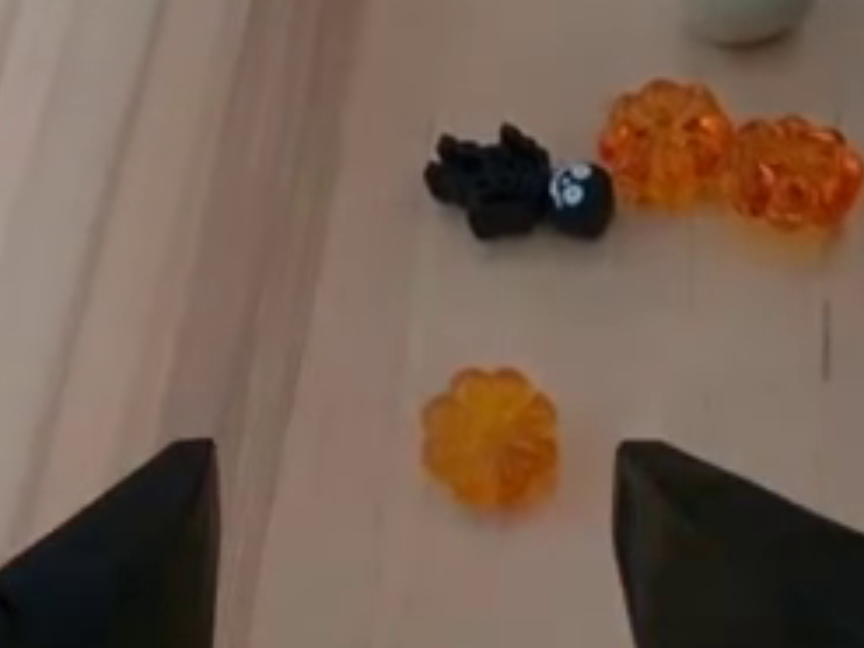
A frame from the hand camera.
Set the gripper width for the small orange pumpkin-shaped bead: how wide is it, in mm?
22 mm.
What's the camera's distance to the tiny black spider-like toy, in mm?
206 mm.
